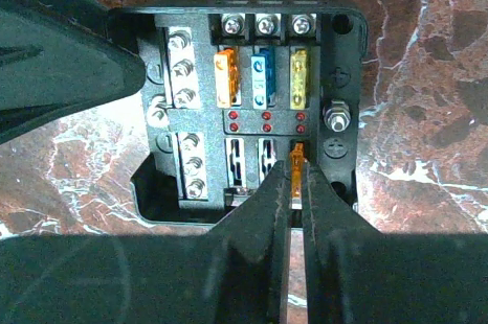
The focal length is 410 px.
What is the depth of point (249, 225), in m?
0.09
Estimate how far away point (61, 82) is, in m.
0.12
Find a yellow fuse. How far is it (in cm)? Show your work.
Position in the image: (300, 56)
Opposite edges: (298, 49), (298, 109)
Apparent span = 109 − 49 = 60 px
Real span ≈ 2.1 cm
Distance from the camera = focal length × real span / apparent span = 410 × 2.1 / 60 = 14.3 cm
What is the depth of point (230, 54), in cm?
13.9
